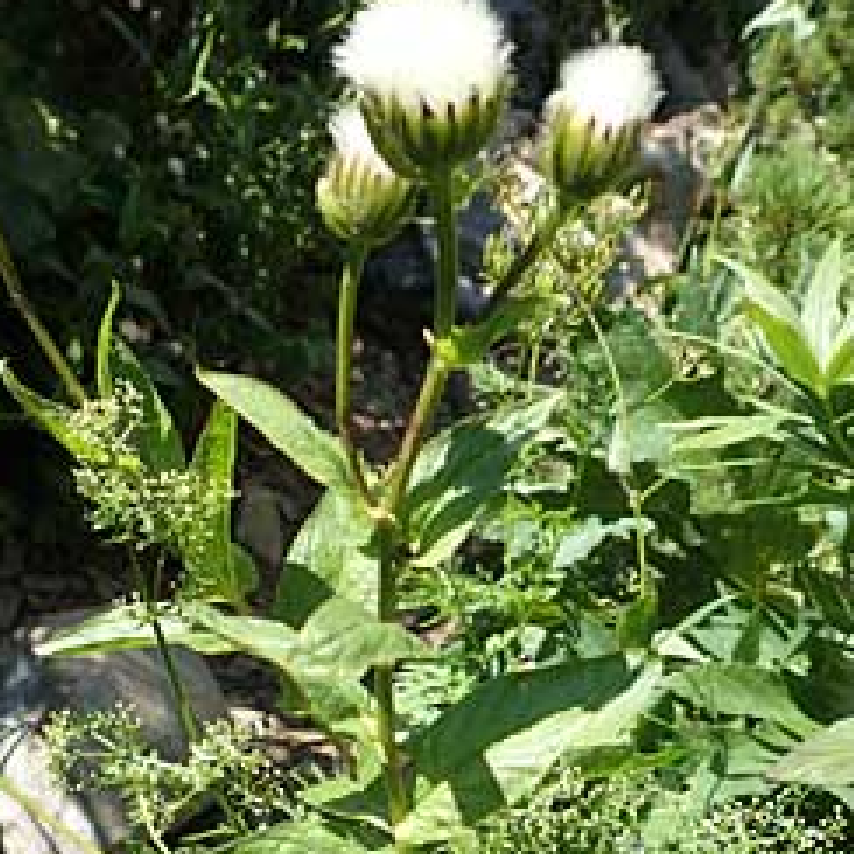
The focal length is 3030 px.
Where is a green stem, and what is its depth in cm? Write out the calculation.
Pixel: (348, 358)
Edges: (348, 250), (369, 502)
Size in pixels = sqrt((369 - 348)**2 + (502 - 250)**2) = 253 px
True size ~ 6.1 cm
Depth = focal length * true size / size in pixels = 3030 * 6.1 / 253 = 73.1 cm
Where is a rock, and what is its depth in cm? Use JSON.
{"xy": [26, 750], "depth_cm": 140.0}
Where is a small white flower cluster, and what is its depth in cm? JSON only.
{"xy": [425, 75], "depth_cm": 68.1}
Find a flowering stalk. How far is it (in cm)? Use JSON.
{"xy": [15, 285], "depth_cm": 79.4}
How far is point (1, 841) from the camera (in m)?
1.38
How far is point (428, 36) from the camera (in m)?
0.68
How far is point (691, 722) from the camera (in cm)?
103.2
